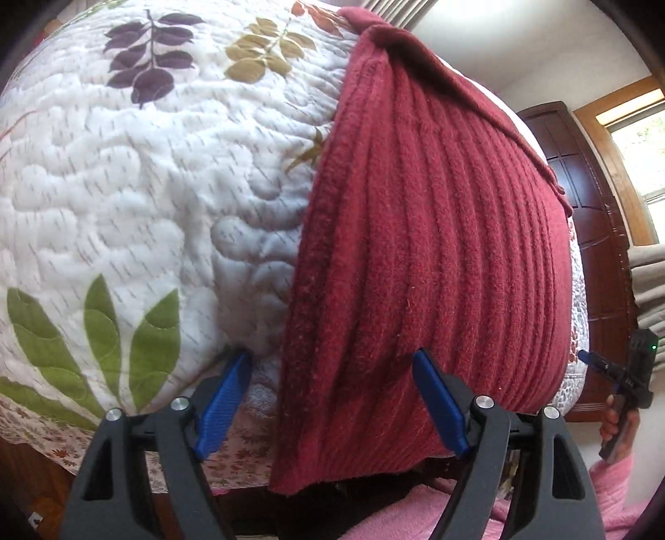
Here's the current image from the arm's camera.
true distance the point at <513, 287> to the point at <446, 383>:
109 mm
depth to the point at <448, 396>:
82 mm
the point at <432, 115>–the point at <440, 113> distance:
15 mm
